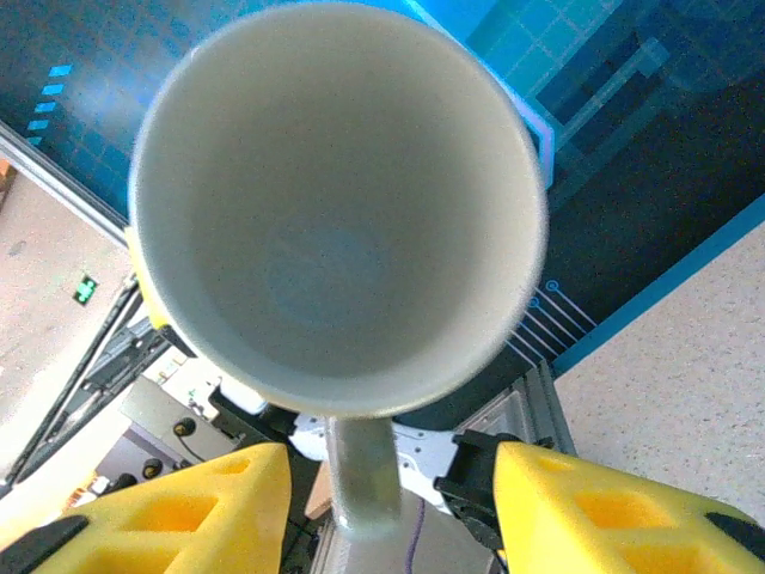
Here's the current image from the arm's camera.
**Give the coordinates of the mug relative to where the fingertips meet when the gripper is closed, in inches, camera axes x right, y down, z forward.**
-0.5, -2.0, 0.9

**Express the location of the handle relative to the camera as a 3D vector in inches, with the axes being x right, y down, z forward.**
-0.2, 1.3, 4.0

